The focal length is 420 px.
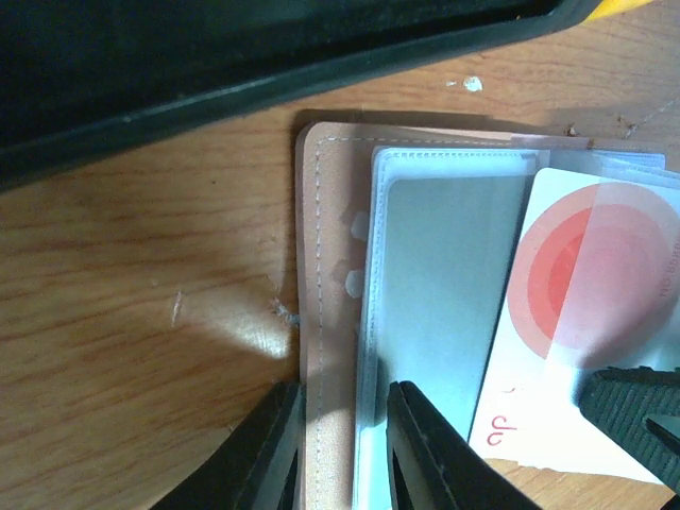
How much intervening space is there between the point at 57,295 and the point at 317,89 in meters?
0.056

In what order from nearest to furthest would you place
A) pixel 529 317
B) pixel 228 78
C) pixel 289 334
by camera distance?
pixel 228 78 → pixel 289 334 → pixel 529 317

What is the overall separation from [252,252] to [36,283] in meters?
0.035

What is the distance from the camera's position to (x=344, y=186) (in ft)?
0.276

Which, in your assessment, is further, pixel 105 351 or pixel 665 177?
pixel 665 177

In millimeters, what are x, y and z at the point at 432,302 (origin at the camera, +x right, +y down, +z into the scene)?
(23, 11, 100)

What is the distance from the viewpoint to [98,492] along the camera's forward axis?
0.250 feet

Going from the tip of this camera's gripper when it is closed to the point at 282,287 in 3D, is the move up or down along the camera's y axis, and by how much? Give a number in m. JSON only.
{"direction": "up", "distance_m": 0.028}

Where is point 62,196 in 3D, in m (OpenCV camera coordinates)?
(-0.042, -0.009, 0.063)

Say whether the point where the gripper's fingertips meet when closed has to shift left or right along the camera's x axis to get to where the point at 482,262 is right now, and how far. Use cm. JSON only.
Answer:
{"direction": "right", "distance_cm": 3.6}

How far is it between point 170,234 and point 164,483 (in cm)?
5.1

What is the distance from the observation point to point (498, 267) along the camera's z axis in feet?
0.352

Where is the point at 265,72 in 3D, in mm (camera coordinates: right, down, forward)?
(-12, -30, 68)

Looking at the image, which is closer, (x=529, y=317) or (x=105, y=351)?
(x=105, y=351)

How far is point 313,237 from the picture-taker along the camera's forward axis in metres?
0.084

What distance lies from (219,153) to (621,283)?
0.421 ft

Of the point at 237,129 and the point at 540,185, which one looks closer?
the point at 237,129

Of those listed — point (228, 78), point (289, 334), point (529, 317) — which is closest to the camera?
point (228, 78)

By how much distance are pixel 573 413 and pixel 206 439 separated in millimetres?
117

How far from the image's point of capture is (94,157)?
6.1cm

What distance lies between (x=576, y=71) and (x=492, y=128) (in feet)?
0.121

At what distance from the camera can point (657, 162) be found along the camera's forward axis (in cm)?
13.9

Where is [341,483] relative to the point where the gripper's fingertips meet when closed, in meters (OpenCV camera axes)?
(0.000, 0.023, 0.010)

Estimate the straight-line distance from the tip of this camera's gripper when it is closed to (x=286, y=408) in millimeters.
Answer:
19

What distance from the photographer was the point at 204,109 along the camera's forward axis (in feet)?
0.212

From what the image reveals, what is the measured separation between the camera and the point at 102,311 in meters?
0.069

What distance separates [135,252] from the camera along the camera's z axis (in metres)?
0.070
